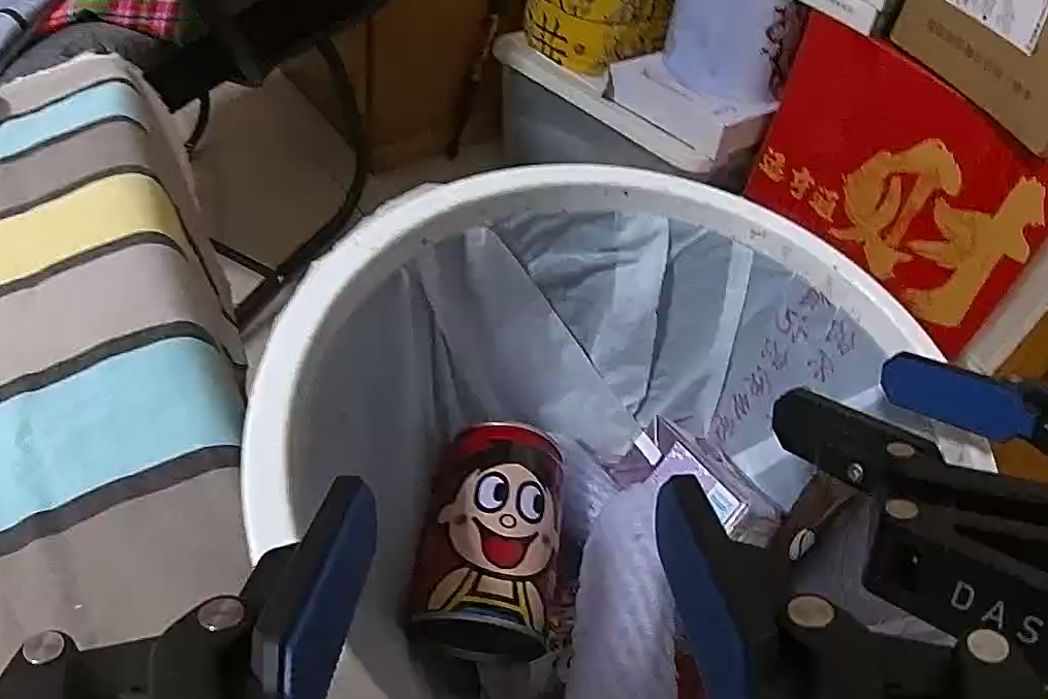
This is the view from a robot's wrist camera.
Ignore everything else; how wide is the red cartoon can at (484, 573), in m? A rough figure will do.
0.05 meters

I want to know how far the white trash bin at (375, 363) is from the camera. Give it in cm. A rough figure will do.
20 centimeters

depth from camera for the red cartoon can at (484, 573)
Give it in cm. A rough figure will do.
20 centimeters

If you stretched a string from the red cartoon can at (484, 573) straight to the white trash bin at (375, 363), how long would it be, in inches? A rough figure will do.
3 inches

